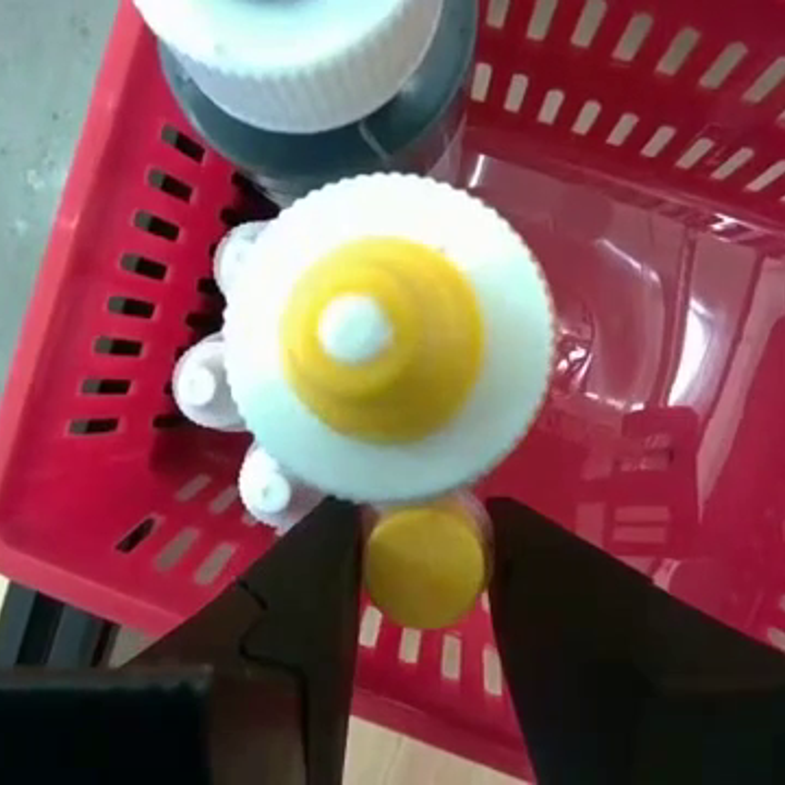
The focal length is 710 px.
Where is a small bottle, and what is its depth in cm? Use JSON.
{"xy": [317, 86], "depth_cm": 6.0}
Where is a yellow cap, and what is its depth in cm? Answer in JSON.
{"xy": [424, 557], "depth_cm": 9.1}
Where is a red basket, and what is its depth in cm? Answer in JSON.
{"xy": [762, 164], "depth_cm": 12.8}
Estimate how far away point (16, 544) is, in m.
0.10
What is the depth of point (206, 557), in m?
0.12
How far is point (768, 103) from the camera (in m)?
0.11
